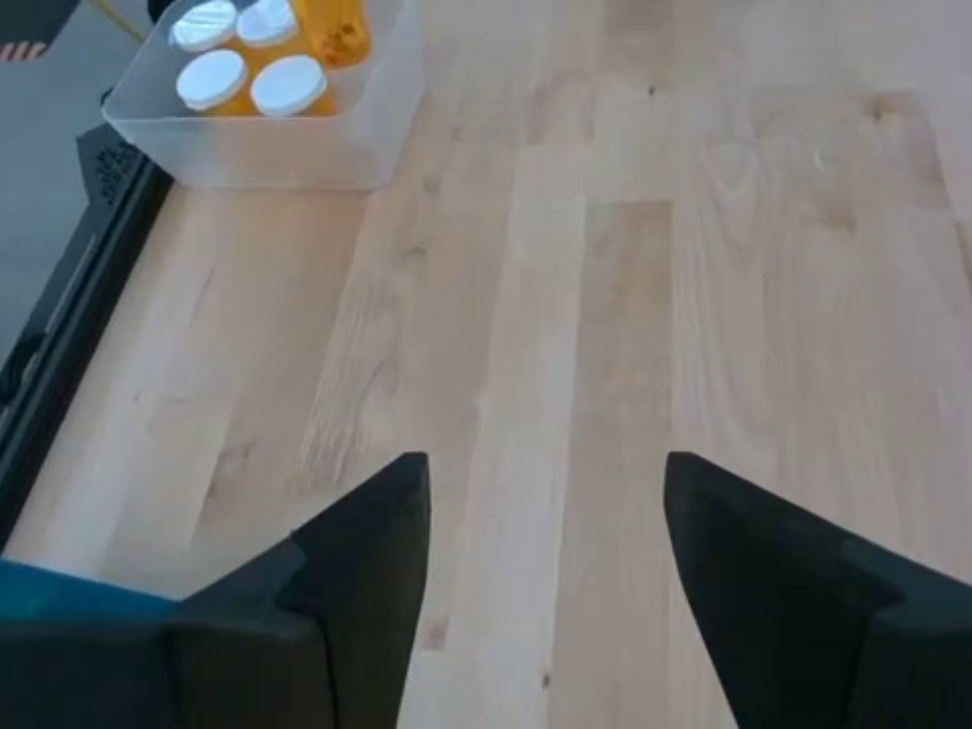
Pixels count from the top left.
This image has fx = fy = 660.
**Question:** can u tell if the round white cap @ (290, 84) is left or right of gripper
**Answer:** left

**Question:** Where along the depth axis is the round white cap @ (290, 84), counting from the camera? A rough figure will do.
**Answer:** roughly 38 cm

